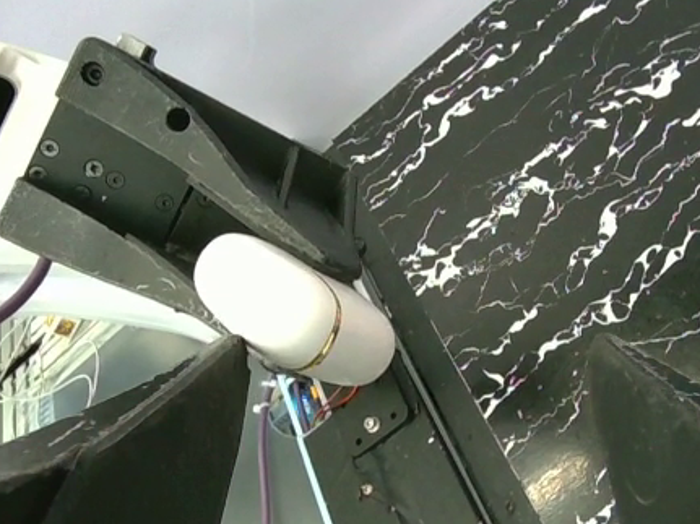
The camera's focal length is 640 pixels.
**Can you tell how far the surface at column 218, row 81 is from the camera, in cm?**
It's roughly 72.6 cm from the lens.

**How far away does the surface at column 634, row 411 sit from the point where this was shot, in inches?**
Maybe 4.3 in.

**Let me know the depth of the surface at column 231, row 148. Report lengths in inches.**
9.2 in, roughly.

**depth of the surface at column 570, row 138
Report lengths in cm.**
The camera is 56.5 cm from the surface at column 570, row 138.

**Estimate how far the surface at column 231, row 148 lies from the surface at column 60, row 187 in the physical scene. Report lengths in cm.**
Around 6.0 cm.

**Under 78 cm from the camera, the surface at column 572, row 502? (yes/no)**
yes

